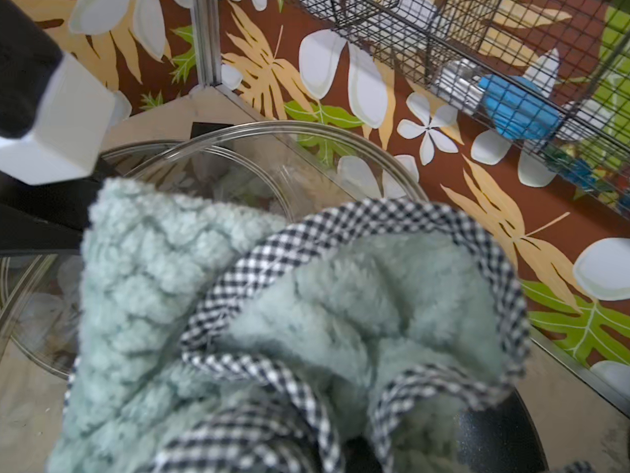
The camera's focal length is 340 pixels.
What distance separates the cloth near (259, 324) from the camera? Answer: 0.075 meters
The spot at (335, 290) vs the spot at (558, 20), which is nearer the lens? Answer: The spot at (335, 290)
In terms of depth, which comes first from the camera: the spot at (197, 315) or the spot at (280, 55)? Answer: The spot at (197, 315)
